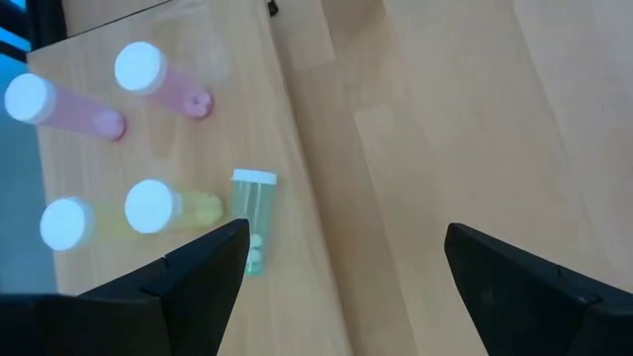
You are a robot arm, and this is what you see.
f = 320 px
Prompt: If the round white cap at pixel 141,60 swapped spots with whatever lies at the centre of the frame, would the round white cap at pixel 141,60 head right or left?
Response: Right

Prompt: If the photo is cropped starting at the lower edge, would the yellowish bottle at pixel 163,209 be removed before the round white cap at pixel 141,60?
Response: Yes

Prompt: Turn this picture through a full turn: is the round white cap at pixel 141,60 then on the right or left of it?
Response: Left

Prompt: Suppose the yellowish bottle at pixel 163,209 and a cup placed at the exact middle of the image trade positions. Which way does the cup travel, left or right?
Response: Left

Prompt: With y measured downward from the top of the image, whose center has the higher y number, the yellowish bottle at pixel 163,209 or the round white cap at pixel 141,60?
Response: The yellowish bottle

